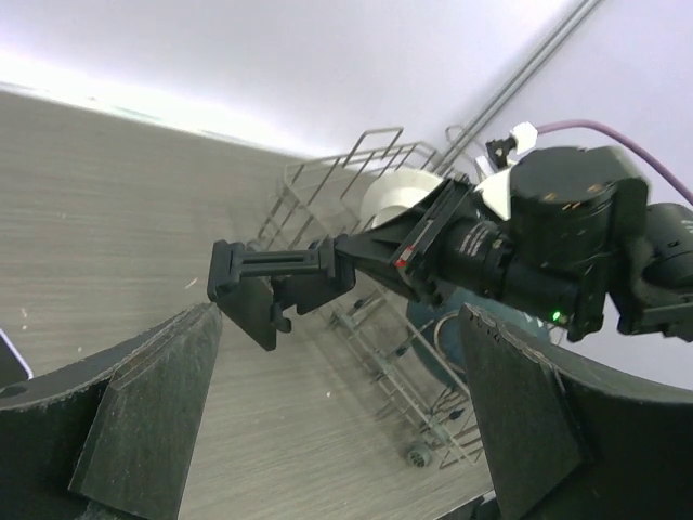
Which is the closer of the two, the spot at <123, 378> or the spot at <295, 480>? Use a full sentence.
Looking at the spot at <123, 378> and the spot at <295, 480>, what sits nearer the lens is the spot at <123, 378>.

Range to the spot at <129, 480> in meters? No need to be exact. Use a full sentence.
The distance from the camera to the spot at <129, 480> is 0.09 metres.

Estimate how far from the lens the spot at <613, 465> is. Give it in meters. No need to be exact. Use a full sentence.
Relative to the camera, the spot at <613, 465> sits at a depth of 0.07 metres.

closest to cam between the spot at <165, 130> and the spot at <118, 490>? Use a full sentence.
Comparing how far the spot at <165, 130> and the spot at <118, 490> are from the camera, the nearer is the spot at <118, 490>.

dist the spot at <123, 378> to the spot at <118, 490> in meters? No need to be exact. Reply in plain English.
Straight-line distance, the spot at <123, 378> to the spot at <118, 490>: 0.02 metres.

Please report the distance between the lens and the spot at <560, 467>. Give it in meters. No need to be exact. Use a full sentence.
The camera is separated from the spot at <560, 467> by 0.08 metres.

